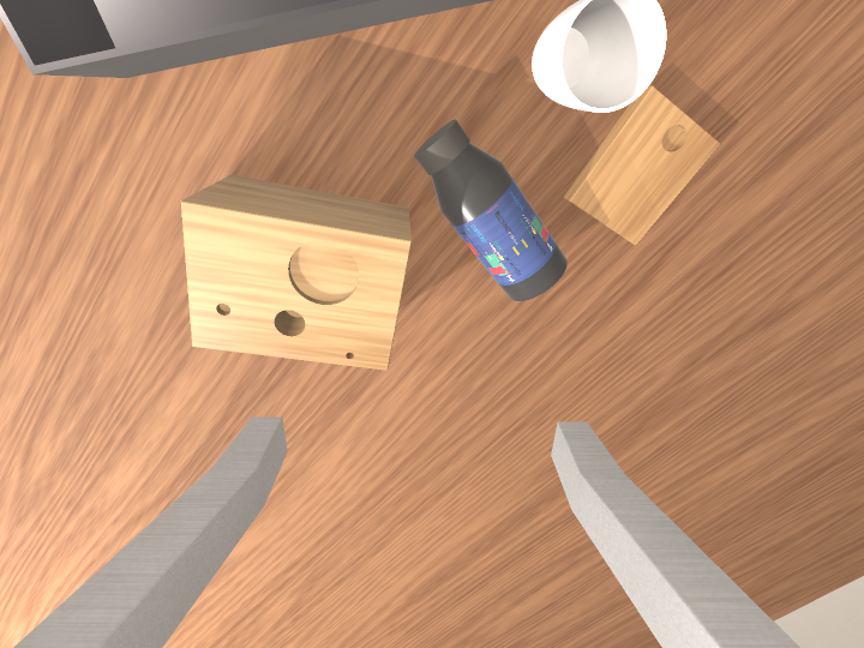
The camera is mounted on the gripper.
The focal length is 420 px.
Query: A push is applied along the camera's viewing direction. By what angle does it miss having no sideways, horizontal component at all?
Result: 30°.
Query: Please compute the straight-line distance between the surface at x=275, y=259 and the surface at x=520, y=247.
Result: 5 inches.
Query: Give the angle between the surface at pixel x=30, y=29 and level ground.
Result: 90°.
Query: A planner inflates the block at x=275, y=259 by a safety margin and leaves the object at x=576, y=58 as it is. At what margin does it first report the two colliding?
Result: 4 inches.
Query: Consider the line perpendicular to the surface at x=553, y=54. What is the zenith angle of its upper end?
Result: 89°.
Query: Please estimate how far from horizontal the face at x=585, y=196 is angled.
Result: 0°.
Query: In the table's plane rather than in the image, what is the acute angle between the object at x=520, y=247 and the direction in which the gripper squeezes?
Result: 50°.
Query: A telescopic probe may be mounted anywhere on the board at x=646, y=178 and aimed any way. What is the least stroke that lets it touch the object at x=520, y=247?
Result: 1 inch.
